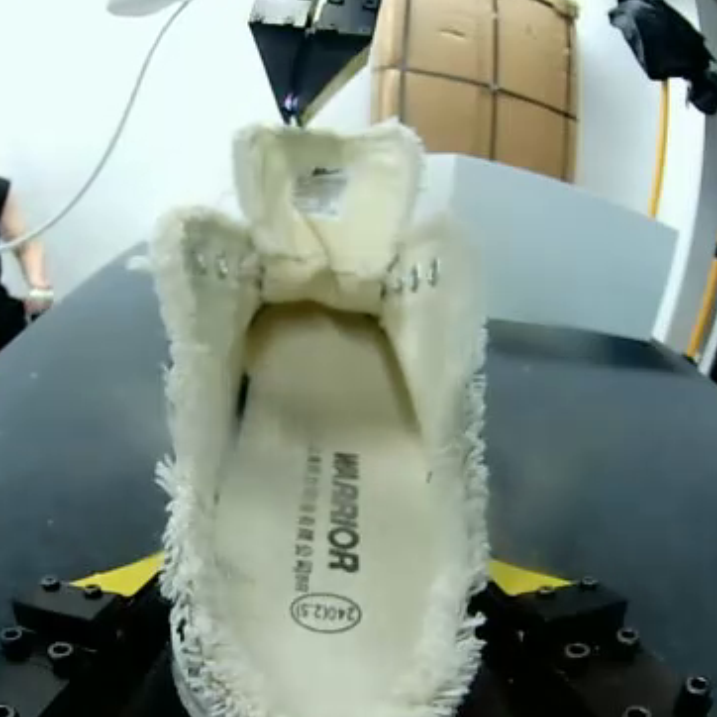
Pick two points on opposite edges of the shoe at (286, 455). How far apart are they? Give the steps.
Actual size: about 7.1 cm
Opposite edges: (169, 459), (482, 449)
Apparent size = sqrt((482 - 169)^2 + (459 - 449)^2) = 313 px
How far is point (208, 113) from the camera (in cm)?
115.1
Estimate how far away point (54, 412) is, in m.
0.19
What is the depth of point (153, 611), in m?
0.08
